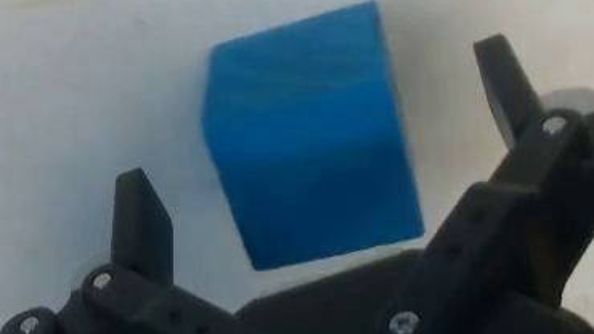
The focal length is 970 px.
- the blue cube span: 3 inches
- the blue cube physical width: 2 inches
